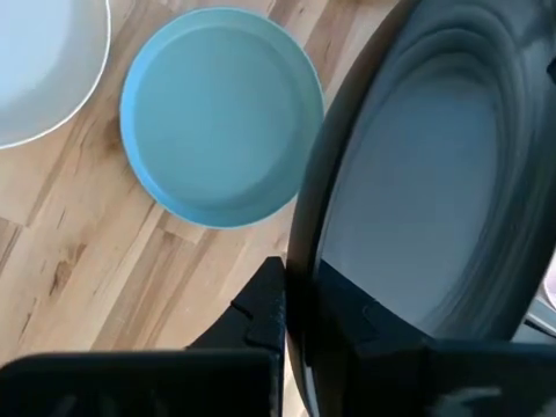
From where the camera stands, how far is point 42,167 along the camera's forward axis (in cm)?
27.9

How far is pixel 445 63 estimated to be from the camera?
5.05 inches

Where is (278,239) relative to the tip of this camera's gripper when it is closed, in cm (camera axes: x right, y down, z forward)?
(-0.4, 1.3, 28.1)

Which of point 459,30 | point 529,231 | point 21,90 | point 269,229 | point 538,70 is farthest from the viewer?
point 269,229

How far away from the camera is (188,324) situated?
0.362 m

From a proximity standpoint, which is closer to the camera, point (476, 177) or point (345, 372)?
point (345, 372)

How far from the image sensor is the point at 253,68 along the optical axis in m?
0.339

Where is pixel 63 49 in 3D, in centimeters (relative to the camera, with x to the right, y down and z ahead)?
(-16.1, -11.9, 26.9)

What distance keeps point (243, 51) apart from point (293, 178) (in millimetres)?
126

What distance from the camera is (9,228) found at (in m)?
0.276

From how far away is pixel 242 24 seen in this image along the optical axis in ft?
1.057

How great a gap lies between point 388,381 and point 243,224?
0.301m

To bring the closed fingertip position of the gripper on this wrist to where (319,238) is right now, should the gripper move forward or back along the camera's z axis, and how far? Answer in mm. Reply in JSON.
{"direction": "back", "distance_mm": 26}

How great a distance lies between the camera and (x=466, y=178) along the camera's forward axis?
6.45 inches

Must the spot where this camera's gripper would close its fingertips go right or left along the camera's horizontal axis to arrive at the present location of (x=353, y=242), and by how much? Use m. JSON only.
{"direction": "right", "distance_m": 0.021}

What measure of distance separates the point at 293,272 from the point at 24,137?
25.5cm

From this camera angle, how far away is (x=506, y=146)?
17.1 centimetres

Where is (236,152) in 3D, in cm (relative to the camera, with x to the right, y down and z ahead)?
(-3.9, -5.2, 34.9)

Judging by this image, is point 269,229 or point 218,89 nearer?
point 218,89

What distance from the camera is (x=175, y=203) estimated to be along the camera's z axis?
0.324 m

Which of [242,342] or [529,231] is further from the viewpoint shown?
[529,231]

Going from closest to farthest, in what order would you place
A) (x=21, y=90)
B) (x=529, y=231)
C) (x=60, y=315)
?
1. (x=529, y=231)
2. (x=21, y=90)
3. (x=60, y=315)

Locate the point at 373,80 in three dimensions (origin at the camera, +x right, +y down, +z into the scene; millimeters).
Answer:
(21, -28, 84)

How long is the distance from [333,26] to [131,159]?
0.767 feet

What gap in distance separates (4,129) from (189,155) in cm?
13.9

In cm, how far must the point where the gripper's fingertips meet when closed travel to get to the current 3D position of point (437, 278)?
8.9

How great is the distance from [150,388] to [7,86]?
30.7 cm
